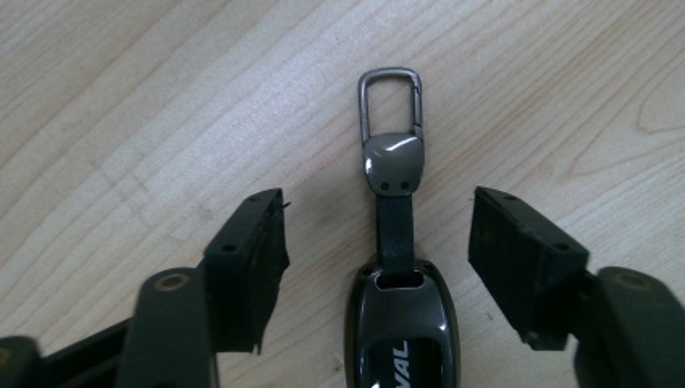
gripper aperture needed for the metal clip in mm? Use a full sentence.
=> Width-wise, the metal clip comes in at 21 mm.
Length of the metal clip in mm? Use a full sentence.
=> The maximum extent of the metal clip is roughly 43 mm.
